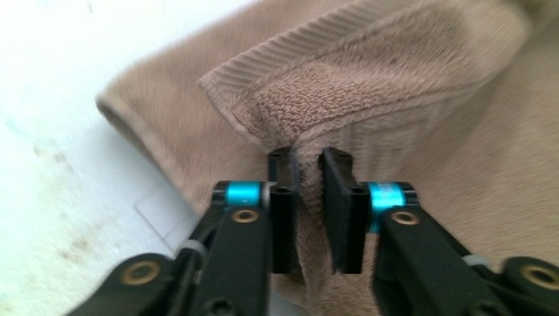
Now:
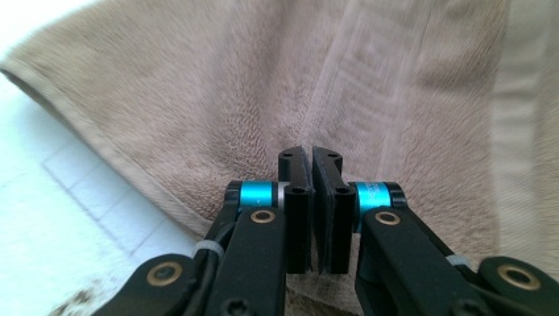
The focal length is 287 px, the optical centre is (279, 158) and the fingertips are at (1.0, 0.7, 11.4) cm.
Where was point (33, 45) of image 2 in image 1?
[126, 80]
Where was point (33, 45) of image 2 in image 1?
[126, 80]
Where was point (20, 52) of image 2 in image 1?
[115, 86]
